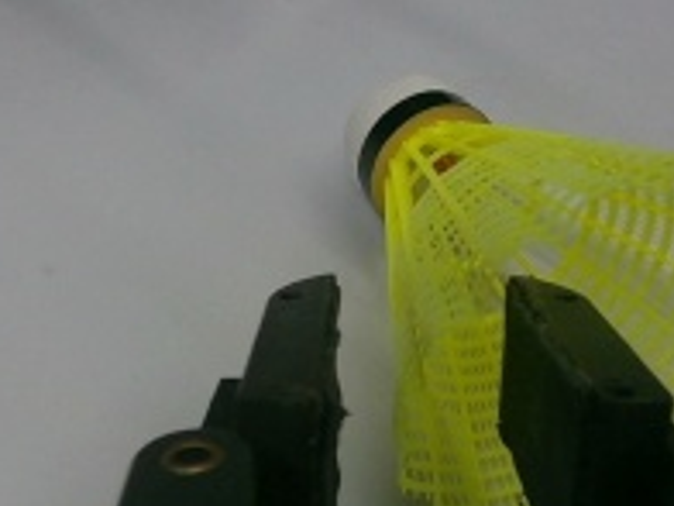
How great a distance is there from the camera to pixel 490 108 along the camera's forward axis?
6.79 inches

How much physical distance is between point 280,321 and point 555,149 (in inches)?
1.86

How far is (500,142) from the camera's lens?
10.5 cm

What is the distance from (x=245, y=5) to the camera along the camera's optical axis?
19.2cm

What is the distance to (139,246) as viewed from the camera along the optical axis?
14.9cm

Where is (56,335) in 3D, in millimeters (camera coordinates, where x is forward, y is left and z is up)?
(138, 51, -15)

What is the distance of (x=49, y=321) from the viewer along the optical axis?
0.139 m

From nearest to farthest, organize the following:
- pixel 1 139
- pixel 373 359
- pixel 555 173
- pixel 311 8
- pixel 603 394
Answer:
1. pixel 603 394
2. pixel 555 173
3. pixel 373 359
4. pixel 1 139
5. pixel 311 8

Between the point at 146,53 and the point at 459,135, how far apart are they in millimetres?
101

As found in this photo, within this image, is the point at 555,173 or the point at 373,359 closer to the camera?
the point at 555,173

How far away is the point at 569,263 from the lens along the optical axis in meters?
0.120

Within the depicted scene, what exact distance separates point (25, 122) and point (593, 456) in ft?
0.474

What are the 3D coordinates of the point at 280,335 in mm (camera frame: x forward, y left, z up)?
(82, 6, -9)

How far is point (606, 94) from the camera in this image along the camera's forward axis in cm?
17.5

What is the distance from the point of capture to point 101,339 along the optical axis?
13.7 cm

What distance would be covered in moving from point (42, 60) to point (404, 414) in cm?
12.6

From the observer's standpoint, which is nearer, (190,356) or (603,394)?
(603,394)

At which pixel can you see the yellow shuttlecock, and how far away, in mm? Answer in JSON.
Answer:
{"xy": [593, 246], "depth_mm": 119}
